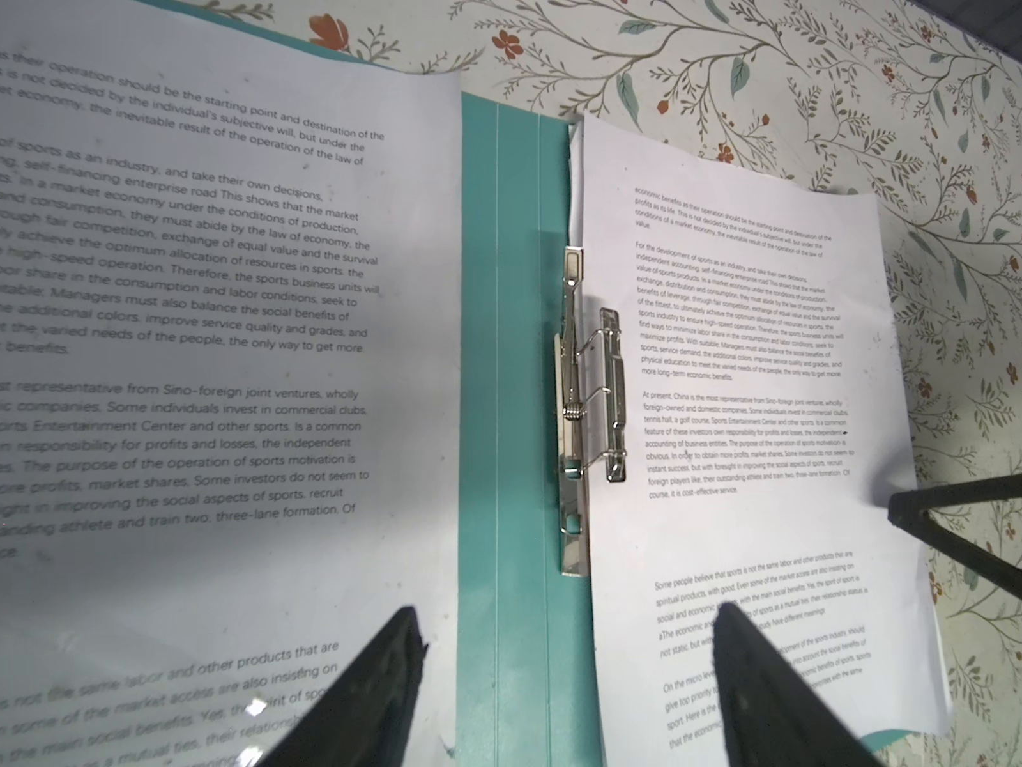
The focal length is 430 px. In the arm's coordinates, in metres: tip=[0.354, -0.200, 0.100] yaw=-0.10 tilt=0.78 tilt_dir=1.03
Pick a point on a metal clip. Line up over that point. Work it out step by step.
Metal clip: at (567, 353)
Going straight down, the gripper lands at: (480, 569)
Error right in the image: about 0.033 m
Error up in the image: about 0.083 m
Image right, in the arm's axes = (cos(yaw), sin(yaw)) = (cos(-0.10), sin(-0.10)) = (0.995, -0.100)
Image up, in the arm's axes = (-sin(yaw), cos(yaw)) = (0.100, 0.995)
Move = error right * image right + error up * image up = 0.033 * (0.995, -0.100) + 0.083 * (0.100, 0.995) = (0.041, 0.079) m
Target = tip + move = (0.354, -0.200) + (0.041, 0.079) = (0.395, -0.121) m
Length of the move = sqrt(0.041^2 + 0.079^2) = 0.089 m
Lined up to begin with (within 0.02 m)? 0.089 >= 0.02, so no
